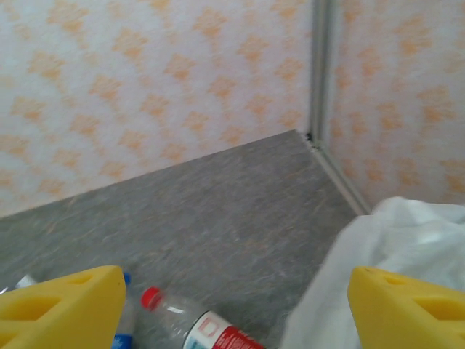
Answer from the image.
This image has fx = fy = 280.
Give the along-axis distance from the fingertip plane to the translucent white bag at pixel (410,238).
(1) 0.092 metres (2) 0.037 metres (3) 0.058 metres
(3)
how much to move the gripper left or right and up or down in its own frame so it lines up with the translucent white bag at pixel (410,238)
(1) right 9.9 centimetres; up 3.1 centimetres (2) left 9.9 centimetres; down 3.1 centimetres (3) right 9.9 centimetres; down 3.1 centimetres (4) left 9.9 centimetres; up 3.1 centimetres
(3)
